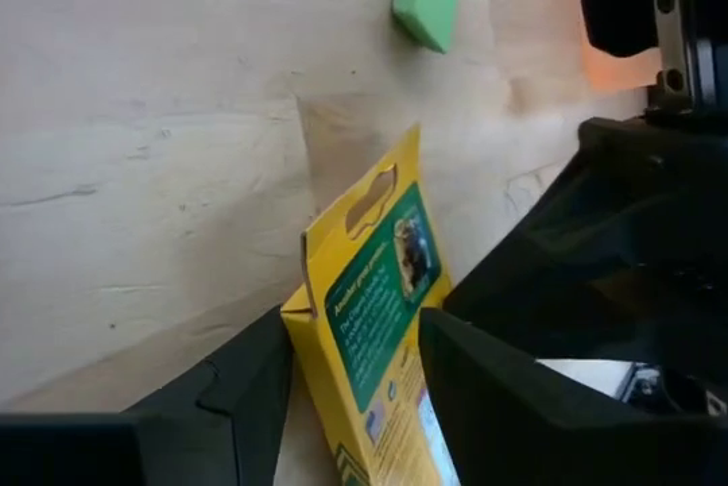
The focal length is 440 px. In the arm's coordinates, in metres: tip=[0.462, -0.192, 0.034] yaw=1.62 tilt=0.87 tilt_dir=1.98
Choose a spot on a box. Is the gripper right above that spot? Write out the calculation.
Box: pixel (376, 277)
Spot straight below the gripper: (356, 322)
Error right in the picture ≈ 0.012 m
Error up in the picture ≈ 0.009 m
Picture right, in the arm's axes = (cos(yaw), sin(yaw)) = (cos(1.62), sin(1.62)) = (-0.049, 0.999)
Picture up, in the arm's axes = (-sin(yaw), cos(yaw)) = (-0.999, -0.049)
Move = error right × picture right + error up × picture up = 0.012 × (-0.049, 0.999) + 0.009 × (-0.999, -0.049) = (-0.010, 0.012) m
Goal = tip + move = (0.462, -0.192) + (-0.010, 0.012) = (0.452, -0.180) m
Length of the move = √((-0.010)² + 0.012²) = 0.016 m
Lined up (within 0.02 m)? 0.016 < 0.02, so yes
